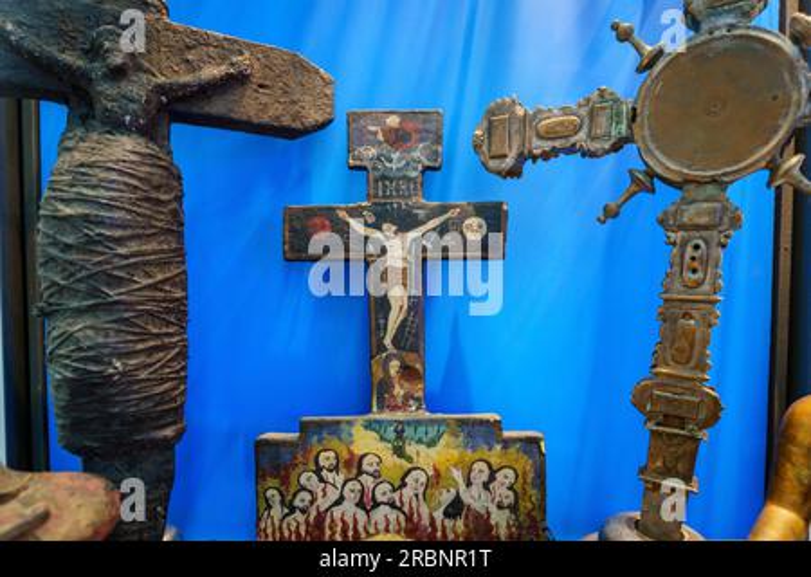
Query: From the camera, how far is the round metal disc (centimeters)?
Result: About 40.3 cm.
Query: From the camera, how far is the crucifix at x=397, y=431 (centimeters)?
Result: About 48.9 cm.
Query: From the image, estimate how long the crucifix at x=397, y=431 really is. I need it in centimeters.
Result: About 37.8 cm.
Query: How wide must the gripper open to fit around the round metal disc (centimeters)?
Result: About 13.3 cm.
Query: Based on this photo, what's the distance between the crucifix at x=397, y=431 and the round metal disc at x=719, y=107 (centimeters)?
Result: About 36.4 cm.
